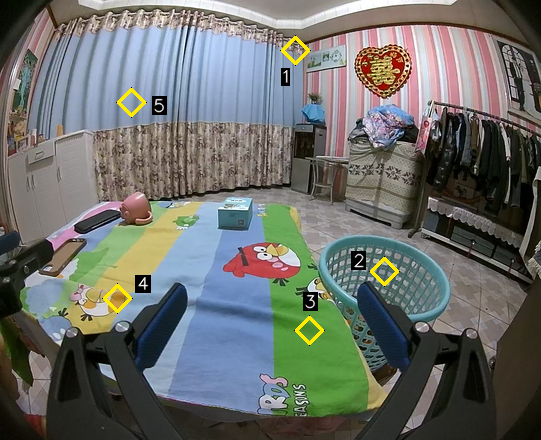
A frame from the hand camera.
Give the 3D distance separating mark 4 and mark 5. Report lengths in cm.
About 251 centimeters.

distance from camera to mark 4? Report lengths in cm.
About 21 centimeters.

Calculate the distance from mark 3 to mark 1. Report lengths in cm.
About 389 centimeters.

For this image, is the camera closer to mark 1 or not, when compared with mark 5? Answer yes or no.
No.

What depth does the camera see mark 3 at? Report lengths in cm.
About 21 centimeters.

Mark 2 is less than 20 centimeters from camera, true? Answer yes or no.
No.

